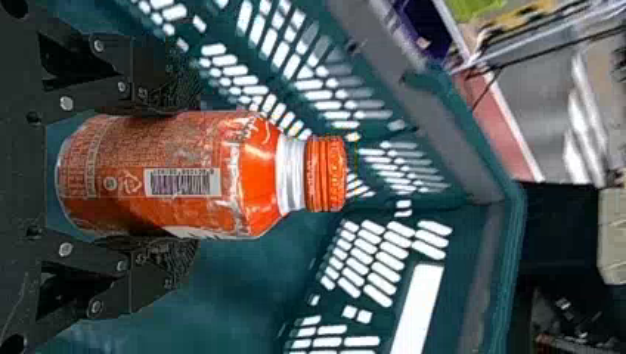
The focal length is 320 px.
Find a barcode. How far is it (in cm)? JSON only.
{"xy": [183, 182], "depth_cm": 14.3}
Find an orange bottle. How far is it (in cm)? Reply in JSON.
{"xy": [148, 139], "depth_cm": 15.3}
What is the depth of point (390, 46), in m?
0.219
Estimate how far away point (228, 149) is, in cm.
14.1
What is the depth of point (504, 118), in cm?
311.8
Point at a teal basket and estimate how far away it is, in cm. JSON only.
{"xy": [510, 244], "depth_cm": 28.0}
